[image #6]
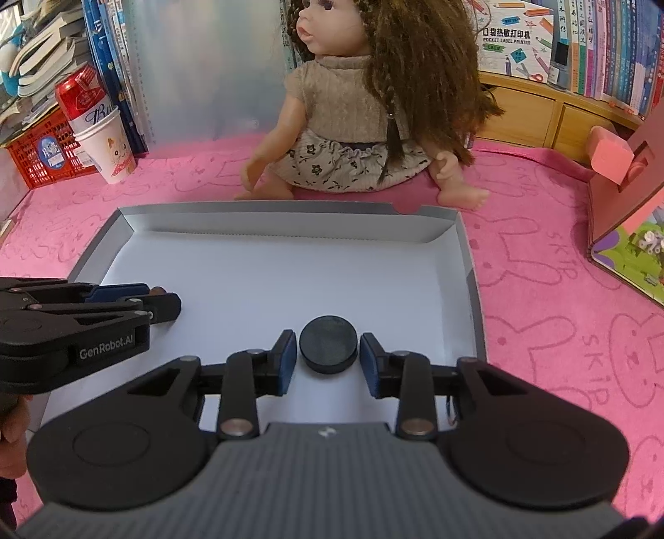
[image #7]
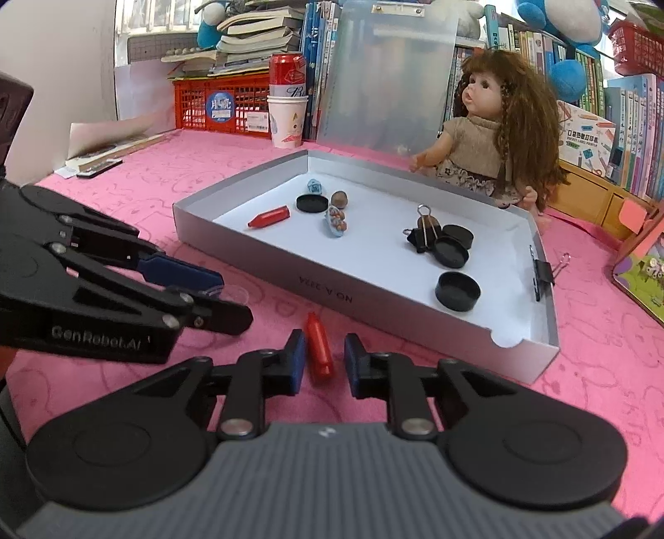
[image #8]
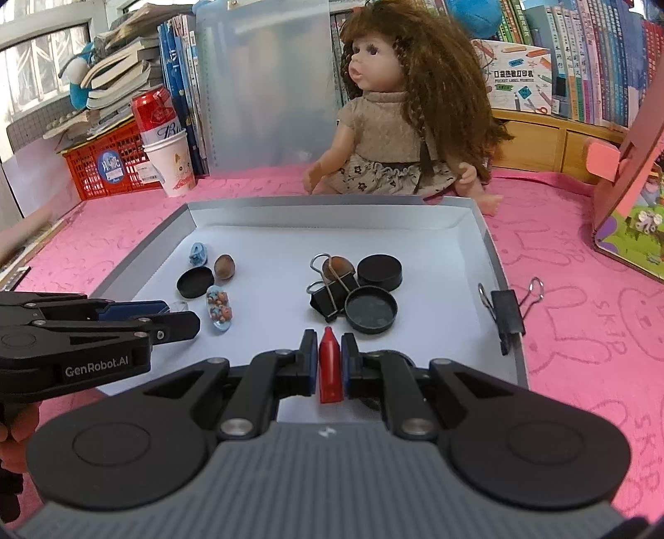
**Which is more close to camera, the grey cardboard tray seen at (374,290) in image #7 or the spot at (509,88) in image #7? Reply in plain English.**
Pretty sure it's the grey cardboard tray seen at (374,290) in image #7.

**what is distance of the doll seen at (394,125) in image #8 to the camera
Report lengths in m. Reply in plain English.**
About 0.296m.

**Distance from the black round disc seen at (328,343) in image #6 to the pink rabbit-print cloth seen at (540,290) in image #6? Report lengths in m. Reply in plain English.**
Just about 0.159m.

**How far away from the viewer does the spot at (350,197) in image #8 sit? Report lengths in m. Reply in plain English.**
I'd estimate 0.281m.

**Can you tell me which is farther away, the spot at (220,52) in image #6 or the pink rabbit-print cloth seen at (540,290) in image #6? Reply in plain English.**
The spot at (220,52) in image #6.

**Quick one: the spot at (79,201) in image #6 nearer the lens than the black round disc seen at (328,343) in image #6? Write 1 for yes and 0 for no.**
0

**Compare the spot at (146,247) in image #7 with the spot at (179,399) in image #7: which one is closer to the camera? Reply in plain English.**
Going with the spot at (179,399) in image #7.

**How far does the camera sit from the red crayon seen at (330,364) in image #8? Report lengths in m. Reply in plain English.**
Maybe 0.121m.

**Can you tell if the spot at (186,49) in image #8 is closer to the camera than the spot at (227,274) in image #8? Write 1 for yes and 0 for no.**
0

